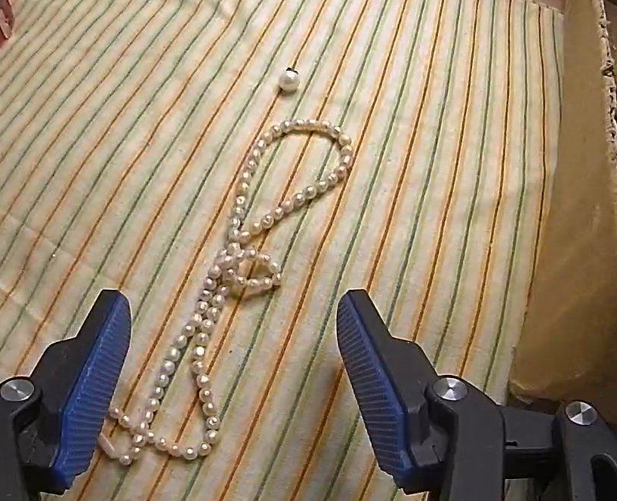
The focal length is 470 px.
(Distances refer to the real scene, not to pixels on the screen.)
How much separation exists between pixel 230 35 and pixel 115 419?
16.1 centimetres

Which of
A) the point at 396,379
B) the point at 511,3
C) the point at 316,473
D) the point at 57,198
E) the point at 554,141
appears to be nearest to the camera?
the point at 396,379

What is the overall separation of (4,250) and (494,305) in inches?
6.72

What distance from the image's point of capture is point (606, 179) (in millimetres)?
96

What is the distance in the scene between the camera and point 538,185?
16.4 centimetres

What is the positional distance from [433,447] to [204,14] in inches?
7.78

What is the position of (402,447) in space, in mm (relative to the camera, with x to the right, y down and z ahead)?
(17, 34, 75)

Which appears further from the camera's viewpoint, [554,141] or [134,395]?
[554,141]

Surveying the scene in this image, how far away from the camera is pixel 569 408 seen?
0.247 ft

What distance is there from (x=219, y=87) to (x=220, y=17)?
4.4cm

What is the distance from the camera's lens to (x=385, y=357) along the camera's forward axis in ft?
0.306

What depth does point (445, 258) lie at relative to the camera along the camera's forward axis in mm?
152

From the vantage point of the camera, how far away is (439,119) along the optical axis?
0.174m

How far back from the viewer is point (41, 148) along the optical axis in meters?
0.158

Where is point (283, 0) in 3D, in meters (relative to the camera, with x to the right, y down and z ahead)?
(-0.009, -0.118, 0.197)

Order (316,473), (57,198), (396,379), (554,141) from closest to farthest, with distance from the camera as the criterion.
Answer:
(396,379), (316,473), (57,198), (554,141)

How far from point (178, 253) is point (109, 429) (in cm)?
6.1

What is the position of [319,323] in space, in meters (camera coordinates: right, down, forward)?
(0.004, 0.022, 0.142)

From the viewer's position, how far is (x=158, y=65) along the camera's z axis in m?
0.178

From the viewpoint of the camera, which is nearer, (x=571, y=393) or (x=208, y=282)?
(x=571, y=393)

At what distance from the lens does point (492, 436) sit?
0.070m

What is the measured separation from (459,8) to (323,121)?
4.32 inches
